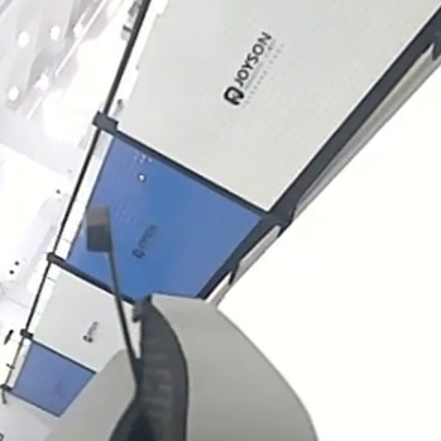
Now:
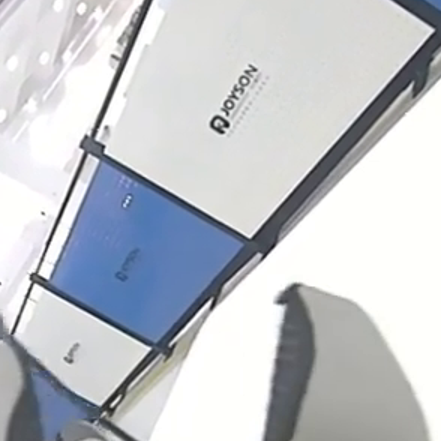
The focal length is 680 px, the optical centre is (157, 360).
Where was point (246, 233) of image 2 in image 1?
[263, 206]
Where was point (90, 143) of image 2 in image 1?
[103, 119]
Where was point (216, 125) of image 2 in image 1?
[230, 96]
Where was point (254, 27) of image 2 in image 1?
out of view
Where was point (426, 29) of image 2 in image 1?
out of view
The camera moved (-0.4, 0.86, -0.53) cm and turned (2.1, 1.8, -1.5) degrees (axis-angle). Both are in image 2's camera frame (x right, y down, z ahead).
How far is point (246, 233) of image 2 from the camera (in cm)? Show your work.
Same point in image 1: (263, 206)
Lens distortion: small
Without the rotation = (263, 206) rotated by (-2.1, -1.8, 1.5) degrees = (244, 235)
Shift in x = 244 − 246 = -2 px, too small to triangulate
Depth ≈ 344.8 cm
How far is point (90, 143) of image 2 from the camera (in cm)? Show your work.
Same point in image 1: (103, 119)
Lens distortion: small
Without the rotation = (103, 119) rotated by (-2.1, -1.8, 1.5) degrees = (88, 144)
Shift in x = 88 − 90 = -2 px, too small to triangulate
Depth ≈ 331.8 cm
